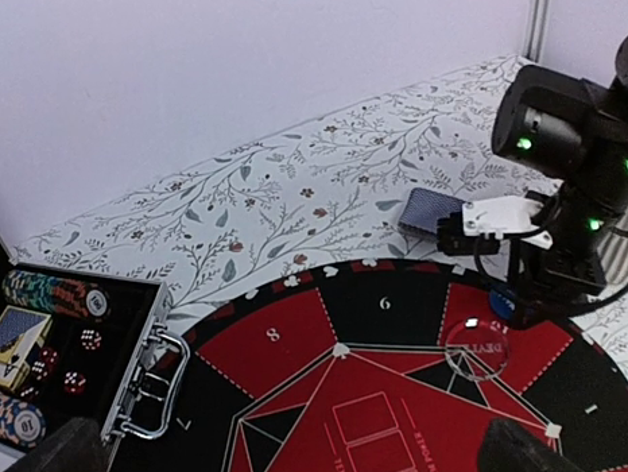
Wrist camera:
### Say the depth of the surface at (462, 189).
21.6 inches

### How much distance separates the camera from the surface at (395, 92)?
28.7 inches

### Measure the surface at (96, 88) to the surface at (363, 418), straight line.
17.5 inches

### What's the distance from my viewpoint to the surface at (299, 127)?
26.1 inches

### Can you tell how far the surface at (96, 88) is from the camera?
18.4 inches

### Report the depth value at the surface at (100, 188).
21.5 inches

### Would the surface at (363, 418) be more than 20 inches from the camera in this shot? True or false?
False

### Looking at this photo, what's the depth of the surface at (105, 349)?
15.6 inches

